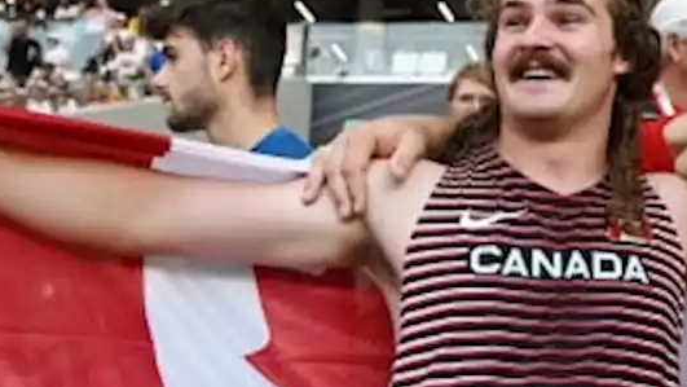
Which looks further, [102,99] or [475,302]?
[102,99]

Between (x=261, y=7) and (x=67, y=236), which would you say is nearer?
(x=67, y=236)

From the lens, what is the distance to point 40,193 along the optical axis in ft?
6.98

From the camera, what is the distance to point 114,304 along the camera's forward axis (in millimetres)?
2195

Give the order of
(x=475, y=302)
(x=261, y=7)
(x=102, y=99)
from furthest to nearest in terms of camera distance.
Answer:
(x=102, y=99) → (x=261, y=7) → (x=475, y=302)

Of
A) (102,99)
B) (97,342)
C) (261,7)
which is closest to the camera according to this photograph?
(97,342)

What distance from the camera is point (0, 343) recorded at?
7.00ft

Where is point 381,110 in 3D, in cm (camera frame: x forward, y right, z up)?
(1451, 40, 87)

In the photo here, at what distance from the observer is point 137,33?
1740 centimetres

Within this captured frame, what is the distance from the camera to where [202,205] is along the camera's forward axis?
2.16 metres

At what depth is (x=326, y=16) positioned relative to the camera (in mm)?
24826

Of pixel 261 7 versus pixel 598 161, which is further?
pixel 261 7

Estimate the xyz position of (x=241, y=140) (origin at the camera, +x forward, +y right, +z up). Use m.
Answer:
(3.67, -0.27, 0.14)

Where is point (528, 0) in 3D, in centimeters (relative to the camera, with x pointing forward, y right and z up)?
(204, 27, 29)

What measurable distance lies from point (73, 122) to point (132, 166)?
11cm

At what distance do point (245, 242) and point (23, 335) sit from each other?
36cm

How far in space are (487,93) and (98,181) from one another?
64 centimetres

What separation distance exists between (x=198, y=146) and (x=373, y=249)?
0.32m

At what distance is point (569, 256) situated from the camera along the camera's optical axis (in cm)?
185

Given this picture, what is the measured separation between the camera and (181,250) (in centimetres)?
219

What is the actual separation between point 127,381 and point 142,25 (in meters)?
2.34

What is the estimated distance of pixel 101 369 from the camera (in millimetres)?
2181

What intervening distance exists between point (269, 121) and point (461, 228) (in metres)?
1.89
